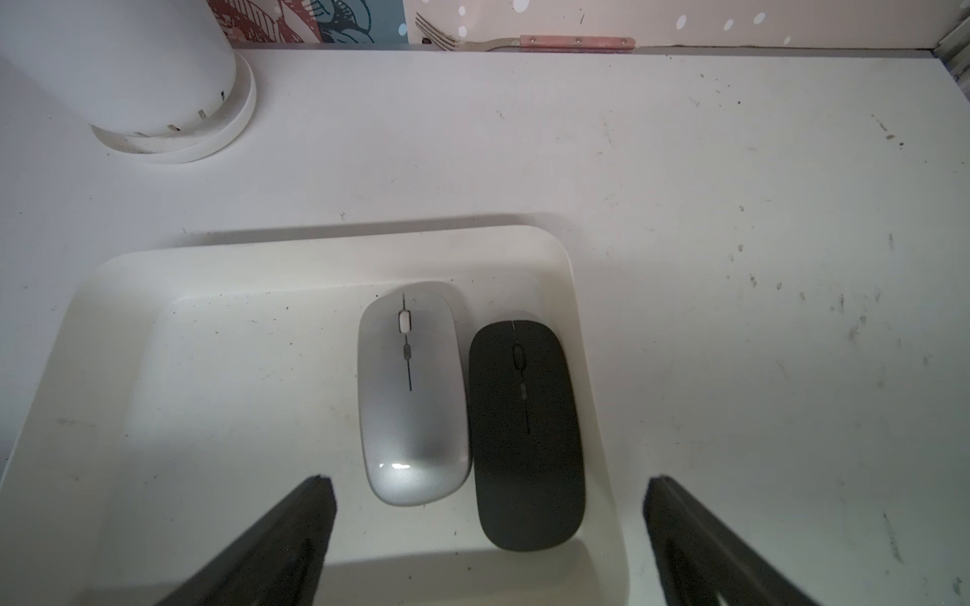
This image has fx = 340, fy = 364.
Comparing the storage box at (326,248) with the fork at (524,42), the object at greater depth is the fork.
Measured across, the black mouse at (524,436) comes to 5.7 cm.
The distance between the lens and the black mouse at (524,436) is 17.7 cm.
